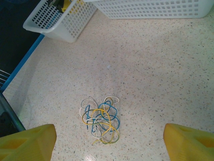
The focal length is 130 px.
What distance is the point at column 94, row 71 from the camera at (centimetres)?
Around 37.2 cm.
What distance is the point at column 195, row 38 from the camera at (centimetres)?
Around 27.6 cm.
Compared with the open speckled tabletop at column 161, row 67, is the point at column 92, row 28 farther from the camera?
Yes.
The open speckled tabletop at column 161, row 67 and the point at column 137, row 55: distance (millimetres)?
Around 69 mm.
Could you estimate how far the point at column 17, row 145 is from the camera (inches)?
Around 2.9 in.
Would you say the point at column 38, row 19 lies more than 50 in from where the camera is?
No.
